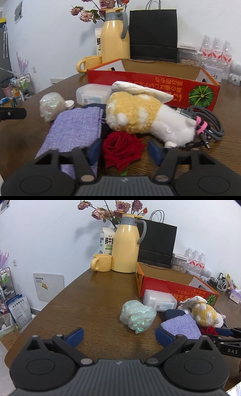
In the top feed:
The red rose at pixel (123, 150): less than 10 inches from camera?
yes

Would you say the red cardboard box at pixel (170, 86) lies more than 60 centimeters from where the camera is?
no

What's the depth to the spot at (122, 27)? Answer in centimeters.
Close to 50.9 centimeters.

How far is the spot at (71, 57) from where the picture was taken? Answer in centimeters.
About 101.1 centimeters from the camera.

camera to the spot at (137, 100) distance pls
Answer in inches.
It's 6.5 inches away.

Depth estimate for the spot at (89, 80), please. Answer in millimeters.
Maybe 336 millimeters.

